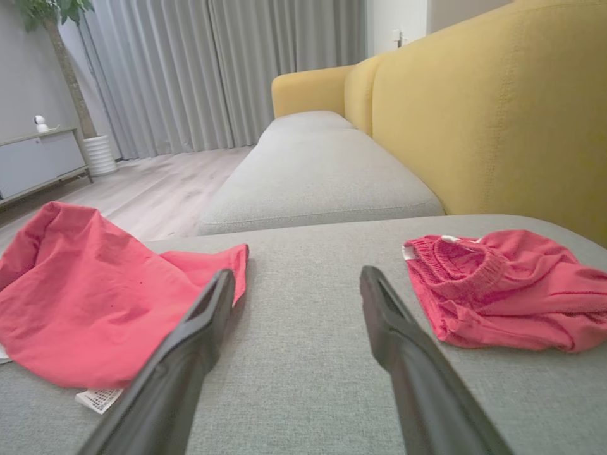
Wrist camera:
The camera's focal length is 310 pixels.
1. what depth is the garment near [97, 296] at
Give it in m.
0.29 metres
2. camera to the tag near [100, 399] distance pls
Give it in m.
0.21 metres
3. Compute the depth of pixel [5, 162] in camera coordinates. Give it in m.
2.00 metres
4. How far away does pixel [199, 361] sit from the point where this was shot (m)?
0.07 metres
